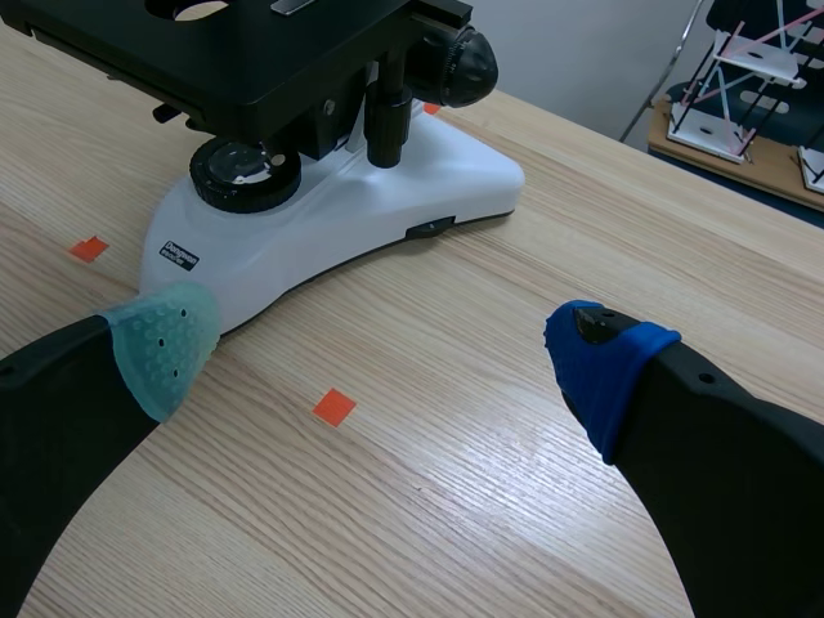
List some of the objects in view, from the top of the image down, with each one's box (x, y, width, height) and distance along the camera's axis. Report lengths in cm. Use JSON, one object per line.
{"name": "orange tape square", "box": [70, 236, 39, 27], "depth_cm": 35.3}
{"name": "orange tape square", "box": [314, 389, 43, 38], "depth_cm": 31.0}

